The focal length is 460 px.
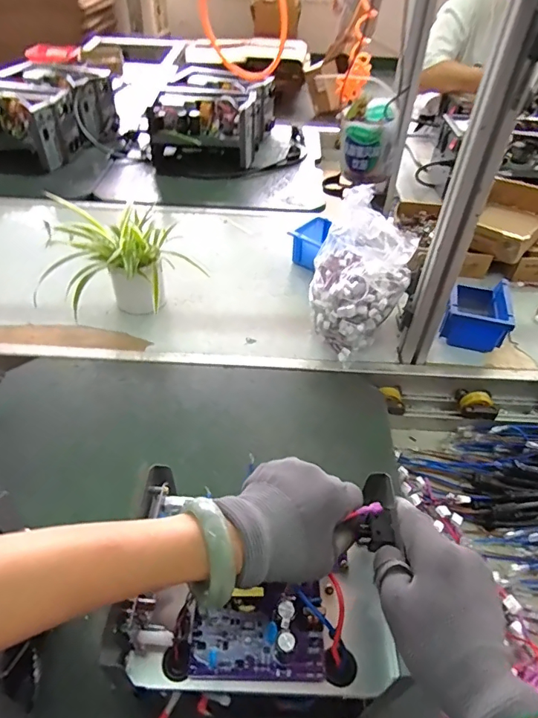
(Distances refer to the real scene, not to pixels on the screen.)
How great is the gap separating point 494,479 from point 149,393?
0.53m

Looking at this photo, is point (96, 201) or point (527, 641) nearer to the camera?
point (527, 641)

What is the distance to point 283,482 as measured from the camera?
348 mm

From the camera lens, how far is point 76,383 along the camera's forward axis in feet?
2.35

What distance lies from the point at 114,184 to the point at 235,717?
3.998 feet

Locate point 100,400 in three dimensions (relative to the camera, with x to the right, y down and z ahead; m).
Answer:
(-0.255, 0.062, 0.700)

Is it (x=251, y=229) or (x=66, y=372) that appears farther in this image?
(x=251, y=229)

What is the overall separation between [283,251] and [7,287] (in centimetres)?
68.3

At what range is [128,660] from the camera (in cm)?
33.8

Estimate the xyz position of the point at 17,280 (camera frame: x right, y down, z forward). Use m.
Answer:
(-0.625, -0.195, 1.150)

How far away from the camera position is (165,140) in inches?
49.83

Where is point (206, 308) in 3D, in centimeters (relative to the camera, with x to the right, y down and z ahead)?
(-11.6, -9.3, 86.2)

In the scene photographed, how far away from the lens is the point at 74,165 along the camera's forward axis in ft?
4.27

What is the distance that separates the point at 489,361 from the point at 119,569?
0.70m

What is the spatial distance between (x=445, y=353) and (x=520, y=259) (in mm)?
317

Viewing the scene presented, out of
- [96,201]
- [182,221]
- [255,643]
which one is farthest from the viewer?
[96,201]

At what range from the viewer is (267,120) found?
1457mm

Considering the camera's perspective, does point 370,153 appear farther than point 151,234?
No

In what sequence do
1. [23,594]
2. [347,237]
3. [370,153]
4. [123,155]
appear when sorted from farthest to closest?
[123,155] → [347,237] → [370,153] → [23,594]

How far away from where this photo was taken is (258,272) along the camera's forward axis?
956 millimetres

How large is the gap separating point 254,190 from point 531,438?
892 mm

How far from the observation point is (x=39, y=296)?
2.678ft

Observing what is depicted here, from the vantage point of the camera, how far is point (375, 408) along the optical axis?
2.316 feet
